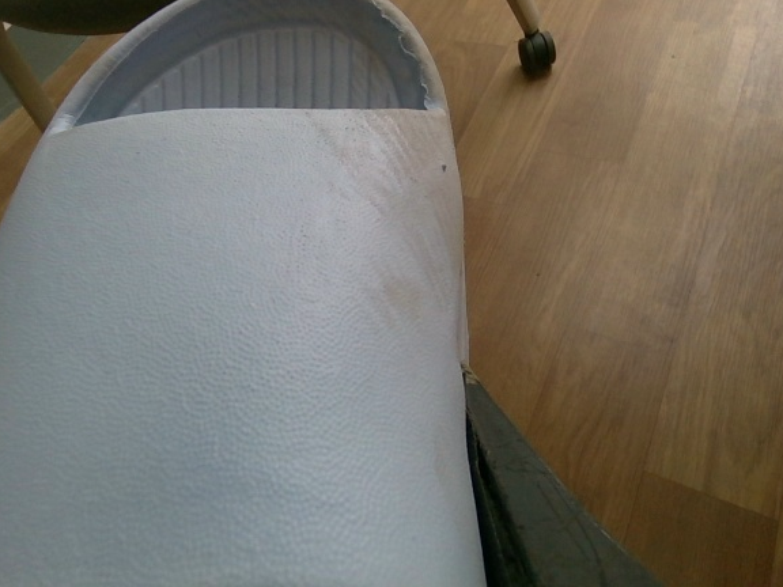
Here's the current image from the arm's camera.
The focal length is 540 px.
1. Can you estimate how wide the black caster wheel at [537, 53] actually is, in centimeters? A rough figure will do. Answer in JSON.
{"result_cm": 5}
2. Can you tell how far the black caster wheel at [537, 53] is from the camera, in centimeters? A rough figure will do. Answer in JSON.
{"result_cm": 74}
